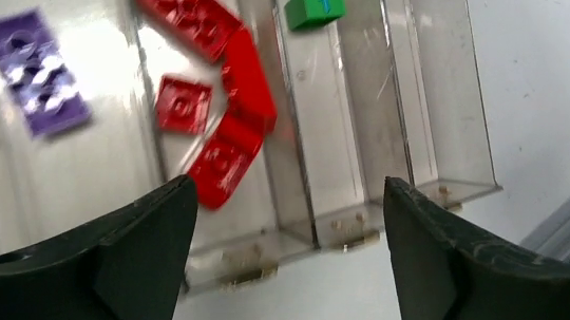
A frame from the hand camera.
Operator: Suppose a tracker confused the two and placed the small dark green lego @ x=309, y=8 at the purple lego @ x=21, y=44's location. In the image, is its error toward the left or right?
Robot: left
Operator: If a plate must go to the right of both the small dark green lego @ x=309, y=8 and the purple lego @ x=21, y=44 in the image, which one must it go beside, the purple lego @ x=21, y=44 or the small dark green lego @ x=309, y=8?
Robot: the small dark green lego
